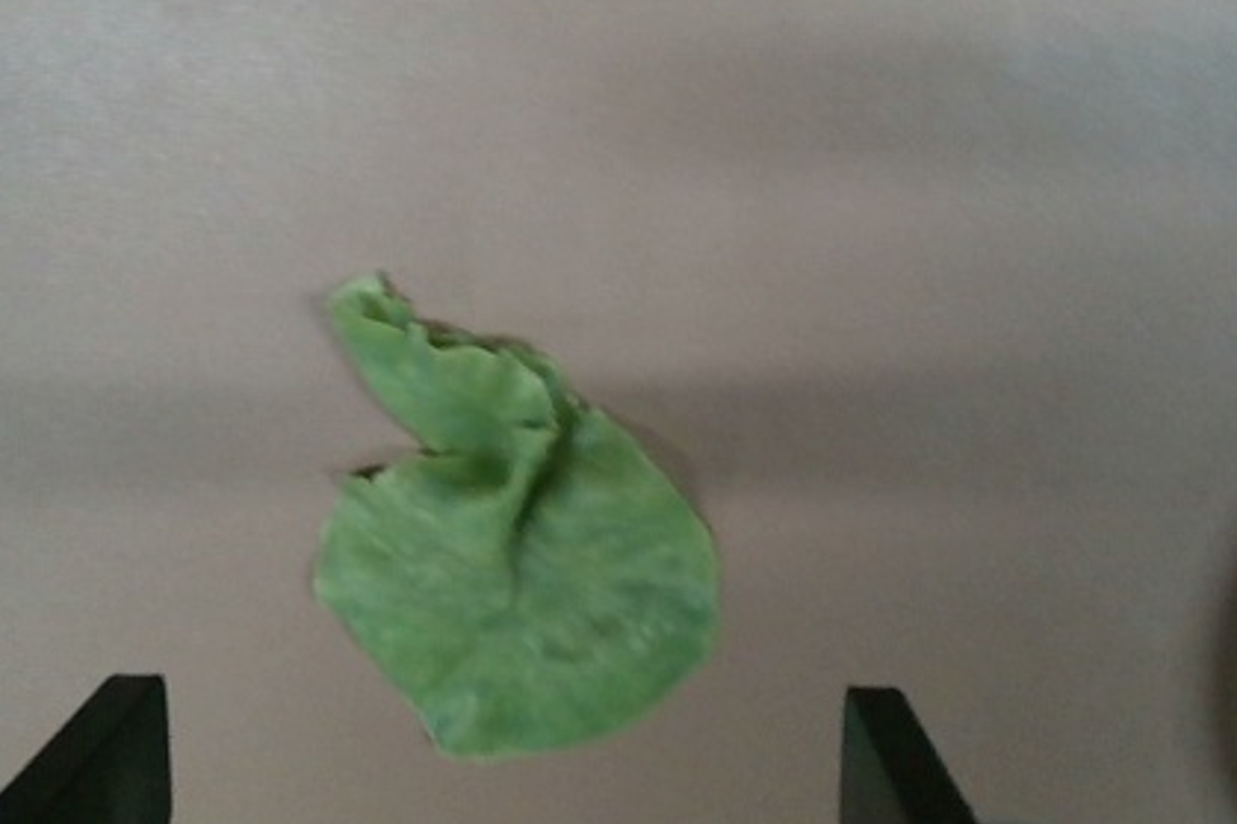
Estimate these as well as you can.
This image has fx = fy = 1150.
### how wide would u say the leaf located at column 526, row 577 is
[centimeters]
13.0 cm

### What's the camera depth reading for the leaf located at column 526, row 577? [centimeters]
31.9 cm

